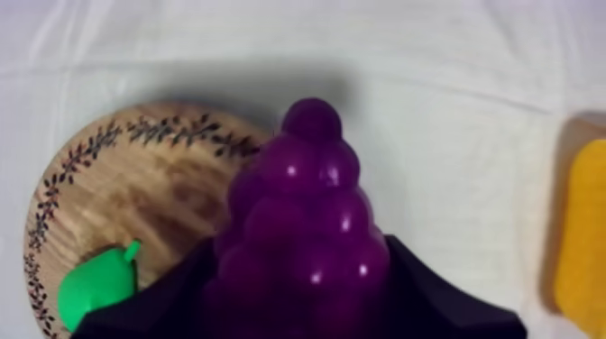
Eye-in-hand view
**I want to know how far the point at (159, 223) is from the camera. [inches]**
9.9 inches

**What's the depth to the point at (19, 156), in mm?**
240 millimeters

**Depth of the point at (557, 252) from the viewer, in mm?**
286 millimeters

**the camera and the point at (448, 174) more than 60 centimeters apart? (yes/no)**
no

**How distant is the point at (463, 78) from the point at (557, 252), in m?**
0.203 meters

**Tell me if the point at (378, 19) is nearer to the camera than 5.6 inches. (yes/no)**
no

